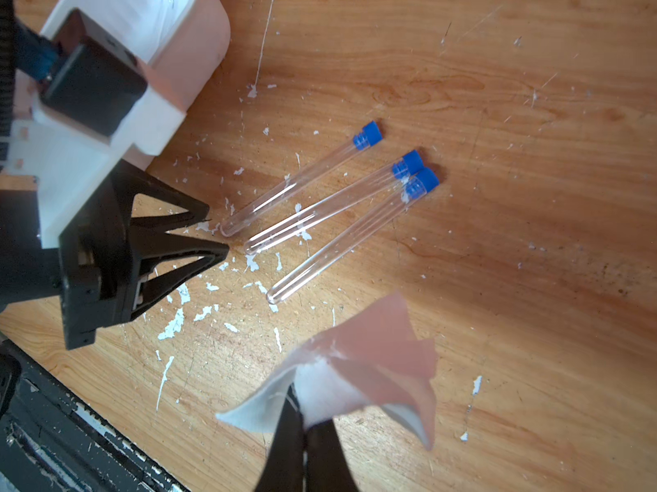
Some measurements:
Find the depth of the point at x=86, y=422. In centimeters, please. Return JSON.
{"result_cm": 28.2}
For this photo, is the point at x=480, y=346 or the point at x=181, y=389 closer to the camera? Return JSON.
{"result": "point at x=480, y=346"}
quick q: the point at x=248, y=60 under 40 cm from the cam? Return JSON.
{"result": true}
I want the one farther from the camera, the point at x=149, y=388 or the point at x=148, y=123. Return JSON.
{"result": "point at x=149, y=388"}
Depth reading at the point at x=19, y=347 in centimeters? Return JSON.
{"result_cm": 31.5}
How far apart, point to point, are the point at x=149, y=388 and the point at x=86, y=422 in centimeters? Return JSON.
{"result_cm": 10.0}
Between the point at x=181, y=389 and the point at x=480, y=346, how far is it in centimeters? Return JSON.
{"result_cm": 25.8}
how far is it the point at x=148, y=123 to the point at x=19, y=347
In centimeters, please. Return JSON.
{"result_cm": 40.0}
